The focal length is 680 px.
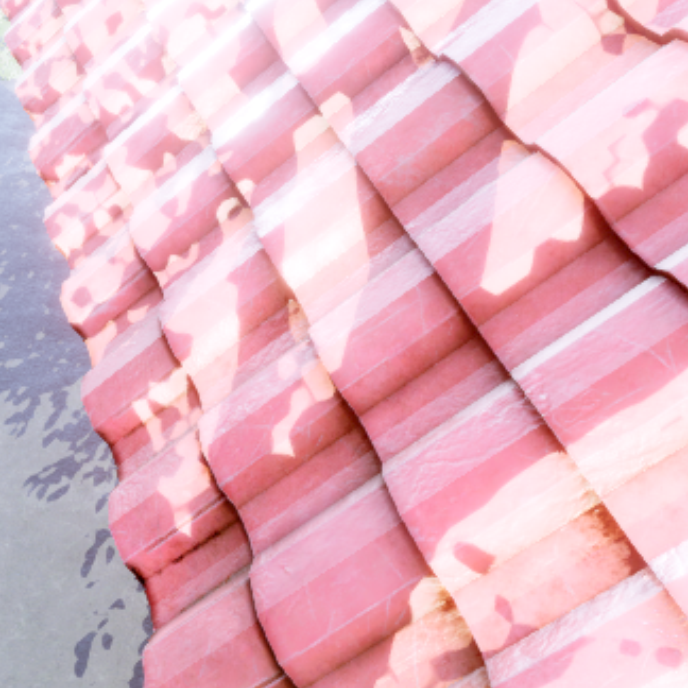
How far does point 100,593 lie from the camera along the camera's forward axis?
5291 mm

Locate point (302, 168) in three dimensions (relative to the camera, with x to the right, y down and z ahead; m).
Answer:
(-0.15, -0.61, 2.50)

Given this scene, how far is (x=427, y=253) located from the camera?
1.89 meters

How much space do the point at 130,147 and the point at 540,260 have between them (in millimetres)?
2007

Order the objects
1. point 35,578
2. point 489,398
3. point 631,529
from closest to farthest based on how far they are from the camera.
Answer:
1. point 631,529
2. point 489,398
3. point 35,578

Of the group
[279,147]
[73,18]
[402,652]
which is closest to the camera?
[402,652]

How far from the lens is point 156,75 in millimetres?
3331

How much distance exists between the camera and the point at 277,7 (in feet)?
9.37

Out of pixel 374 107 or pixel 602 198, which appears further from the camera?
pixel 374 107

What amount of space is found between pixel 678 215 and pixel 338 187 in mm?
1013

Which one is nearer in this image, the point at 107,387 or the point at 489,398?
the point at 489,398

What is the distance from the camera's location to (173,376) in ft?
7.69

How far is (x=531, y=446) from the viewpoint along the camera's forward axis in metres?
1.52

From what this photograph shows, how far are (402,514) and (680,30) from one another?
1392 mm

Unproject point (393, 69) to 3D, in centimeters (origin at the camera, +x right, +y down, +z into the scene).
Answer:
(17, -93, 245)

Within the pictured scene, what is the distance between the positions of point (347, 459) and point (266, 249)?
78 cm

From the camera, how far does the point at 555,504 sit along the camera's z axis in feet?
4.84

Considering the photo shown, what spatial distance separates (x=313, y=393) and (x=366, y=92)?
45.4 inches

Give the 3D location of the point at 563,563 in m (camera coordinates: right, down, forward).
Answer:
(0.48, 0.49, 1.45)

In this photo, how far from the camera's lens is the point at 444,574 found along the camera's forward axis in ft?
4.97

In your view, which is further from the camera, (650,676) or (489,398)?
(489,398)

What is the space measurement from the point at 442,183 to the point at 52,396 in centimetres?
564

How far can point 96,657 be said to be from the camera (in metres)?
4.93
